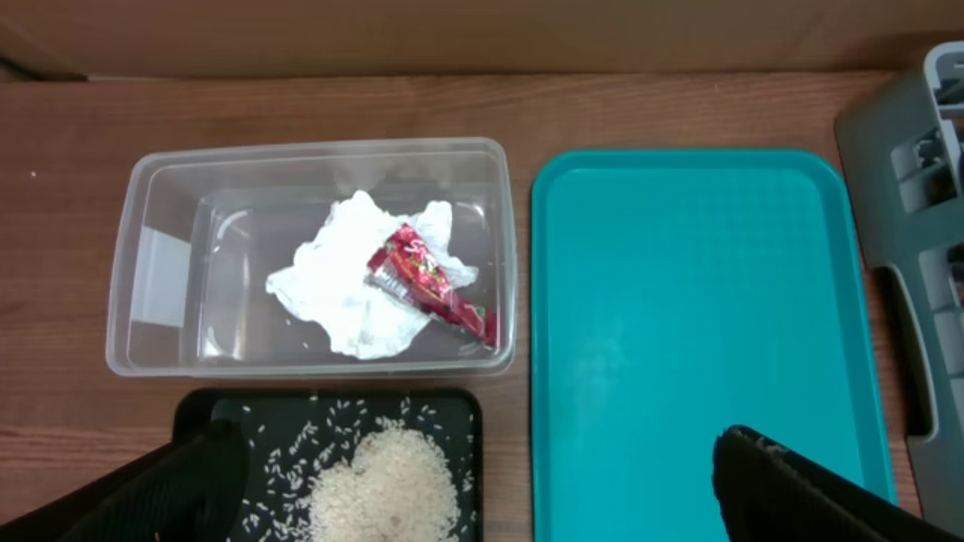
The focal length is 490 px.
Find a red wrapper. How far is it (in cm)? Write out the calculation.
Position in the image: (407, 273)
Opposite edges: (382, 247), (468, 332)
Span in the image = √((468 − 382)² + (332 − 247)²) = 121 px
Actual span ≈ 10.8 cm
Depth = focal length × actual span / span in the image = 490 × 10.8 / 121 = 43.7 cm
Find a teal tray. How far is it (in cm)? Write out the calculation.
Position in the image: (701, 333)
Opposite edges: (532, 346), (871, 346)
Span in the image = 871 − 532 = 339 px
Actual span ≈ 30.4 cm
Depth = focal length × actual span / span in the image = 490 × 30.4 / 339 = 43.9 cm
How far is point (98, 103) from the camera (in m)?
0.543
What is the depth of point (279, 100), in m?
0.536
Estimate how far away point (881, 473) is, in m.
0.415
